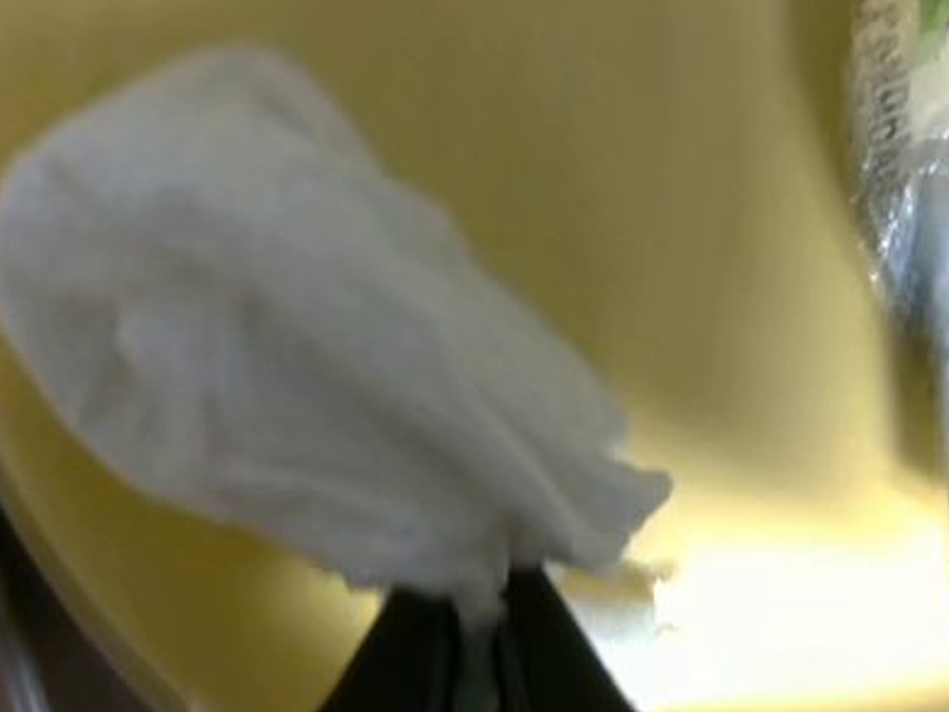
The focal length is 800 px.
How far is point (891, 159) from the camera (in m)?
0.09
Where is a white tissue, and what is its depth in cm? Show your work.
Pixel: (272, 340)
Edge pixels: (63, 123), (505, 574)
Size in pixels = √((505 − 63)² + (574 − 123)²) = 631 px
True size ≈ 6.7 cm
Depth = focal length × true size / size in pixels = 800 × 6.7 / 631 = 8.5 cm
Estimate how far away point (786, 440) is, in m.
0.10
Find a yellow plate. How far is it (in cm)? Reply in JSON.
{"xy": [569, 23], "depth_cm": 8.8}
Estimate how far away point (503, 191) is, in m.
0.09
